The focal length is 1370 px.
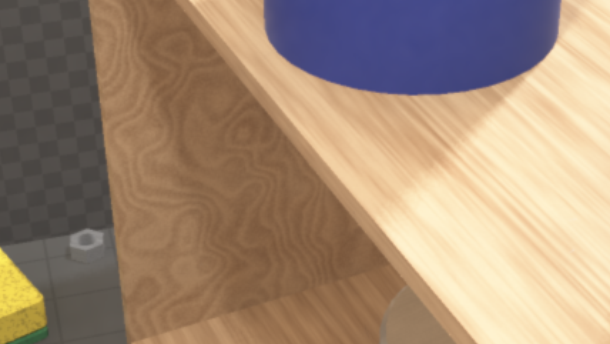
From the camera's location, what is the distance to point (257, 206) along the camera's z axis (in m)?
0.63

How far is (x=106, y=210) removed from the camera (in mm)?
868

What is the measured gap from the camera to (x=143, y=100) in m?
0.57

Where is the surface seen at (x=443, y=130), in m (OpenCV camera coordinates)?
(0.036, -0.011, 0.356)

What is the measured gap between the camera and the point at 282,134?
61.4 cm

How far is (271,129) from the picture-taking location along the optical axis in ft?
2.00

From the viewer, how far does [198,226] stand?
0.62m

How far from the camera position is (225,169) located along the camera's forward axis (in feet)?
2.00

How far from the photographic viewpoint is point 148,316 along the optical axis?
635mm

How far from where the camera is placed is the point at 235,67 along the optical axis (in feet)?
1.29
